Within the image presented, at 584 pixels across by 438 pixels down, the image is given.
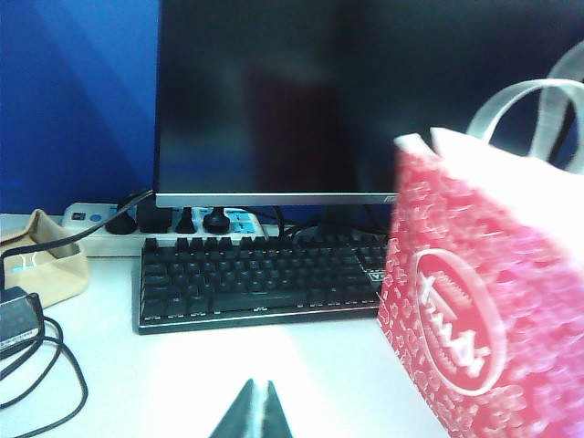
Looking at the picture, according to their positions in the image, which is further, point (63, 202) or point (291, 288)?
point (63, 202)

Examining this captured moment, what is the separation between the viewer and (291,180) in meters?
0.492

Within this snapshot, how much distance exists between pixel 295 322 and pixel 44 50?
1.520 feet

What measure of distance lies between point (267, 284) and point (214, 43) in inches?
10.88

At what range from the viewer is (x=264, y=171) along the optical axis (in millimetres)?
471

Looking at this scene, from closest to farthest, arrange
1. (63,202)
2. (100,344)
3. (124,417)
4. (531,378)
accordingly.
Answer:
(531,378), (124,417), (100,344), (63,202)

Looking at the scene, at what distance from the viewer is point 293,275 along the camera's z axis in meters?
0.535

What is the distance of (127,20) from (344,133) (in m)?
0.314

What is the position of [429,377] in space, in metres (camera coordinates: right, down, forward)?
(0.130, 0.158, 0.417)

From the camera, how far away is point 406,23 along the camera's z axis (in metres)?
0.451

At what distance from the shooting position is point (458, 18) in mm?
473

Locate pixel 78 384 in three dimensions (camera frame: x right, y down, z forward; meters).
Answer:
(-0.206, 0.153, 0.387)

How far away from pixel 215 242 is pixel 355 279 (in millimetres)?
196

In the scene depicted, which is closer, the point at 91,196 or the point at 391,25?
the point at 391,25

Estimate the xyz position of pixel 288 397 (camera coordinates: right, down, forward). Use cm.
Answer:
(-1.1, 17.9, 41.8)

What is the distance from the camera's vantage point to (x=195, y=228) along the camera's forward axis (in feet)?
1.970

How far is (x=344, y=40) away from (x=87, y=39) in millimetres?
333

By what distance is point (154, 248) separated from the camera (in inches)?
21.01

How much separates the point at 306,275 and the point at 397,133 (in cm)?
21.4

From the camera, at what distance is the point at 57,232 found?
511 millimetres

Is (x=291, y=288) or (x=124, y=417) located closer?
(x=124, y=417)

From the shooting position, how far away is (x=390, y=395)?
444mm

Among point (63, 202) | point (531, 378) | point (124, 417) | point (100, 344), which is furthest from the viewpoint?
point (63, 202)
